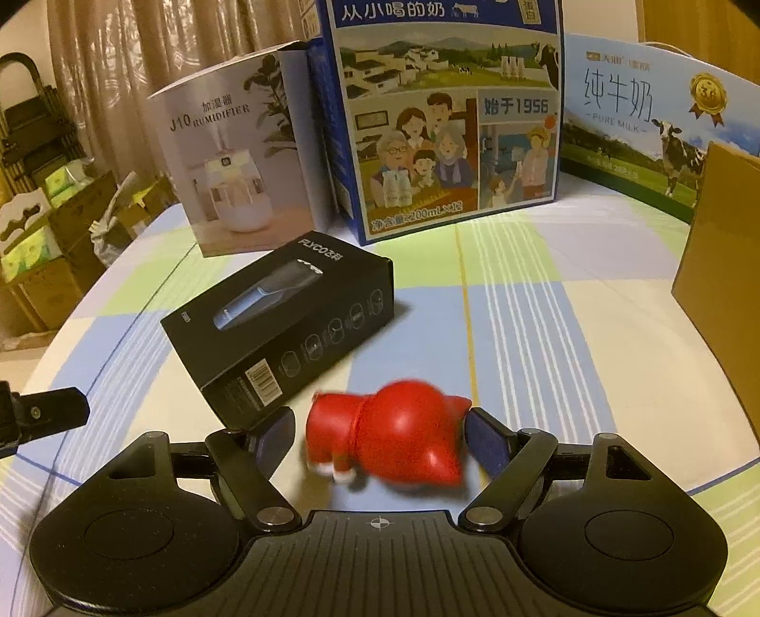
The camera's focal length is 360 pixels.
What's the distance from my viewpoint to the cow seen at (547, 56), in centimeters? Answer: About 22.7 cm.
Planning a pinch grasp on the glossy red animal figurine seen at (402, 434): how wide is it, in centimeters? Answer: About 4.0 cm.
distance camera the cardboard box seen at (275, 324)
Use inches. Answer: About 7.0 in.
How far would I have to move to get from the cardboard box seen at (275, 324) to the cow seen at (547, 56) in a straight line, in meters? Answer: About 0.327 m.
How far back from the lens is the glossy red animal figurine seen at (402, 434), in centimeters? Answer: About 12.9 cm.
